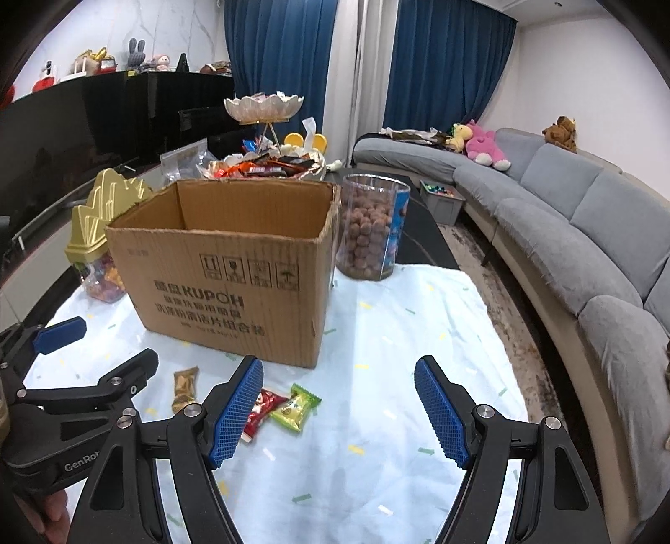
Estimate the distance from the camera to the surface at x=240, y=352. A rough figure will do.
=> Roughly 10 in
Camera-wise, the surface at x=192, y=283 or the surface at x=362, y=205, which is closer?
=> The surface at x=192, y=283
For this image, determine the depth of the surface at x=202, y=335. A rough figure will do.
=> Roughly 10 in
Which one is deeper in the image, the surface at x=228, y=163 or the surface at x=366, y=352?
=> The surface at x=228, y=163
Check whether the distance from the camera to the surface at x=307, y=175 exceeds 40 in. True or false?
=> False
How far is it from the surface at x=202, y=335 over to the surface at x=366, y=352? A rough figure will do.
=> Roughly 7 in
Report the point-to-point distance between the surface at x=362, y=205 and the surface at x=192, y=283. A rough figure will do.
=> Roughly 9 in
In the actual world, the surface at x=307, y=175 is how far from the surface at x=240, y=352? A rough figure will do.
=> Roughly 14 in
